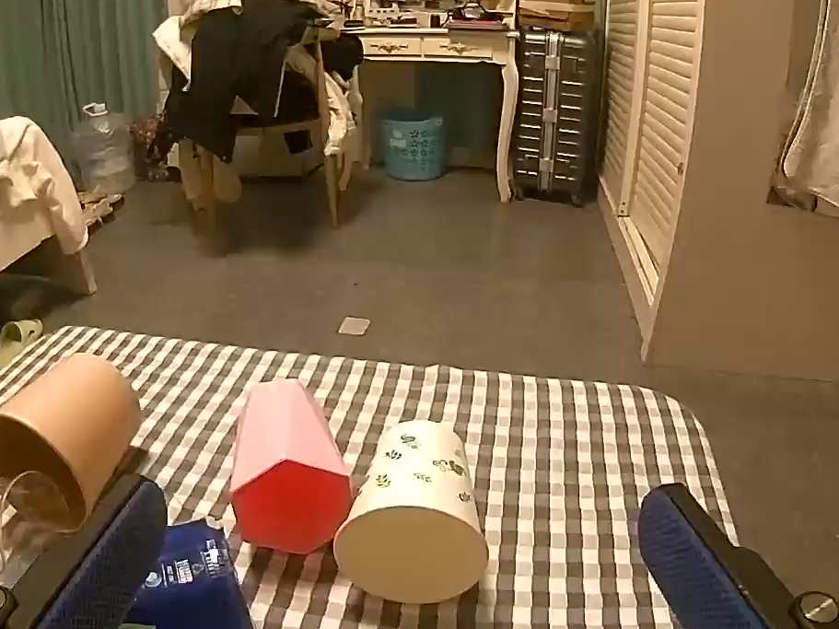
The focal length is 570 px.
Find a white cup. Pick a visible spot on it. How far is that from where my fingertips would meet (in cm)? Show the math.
Where the fingertips would meet: at (409, 474), depth ≈ 12.9 cm
White cup: at (407, 541), depth ≈ 24.5 cm
Ahead = object depth - fingertip depth = 24.5 - 12.9 = 11.6 cm
Right of the fingertips ≈ 0.0 cm
Down from the fingertips ≈ 6.6 cm
Total distance = √(ahead² + right² + down²) = √(11.6² + 0.0² + 6.6²) = 13.3 cm
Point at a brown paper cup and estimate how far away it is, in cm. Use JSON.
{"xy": [70, 425], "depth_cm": 27.4}
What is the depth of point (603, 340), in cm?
142.0
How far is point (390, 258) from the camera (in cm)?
183.4
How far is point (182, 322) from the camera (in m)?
1.49
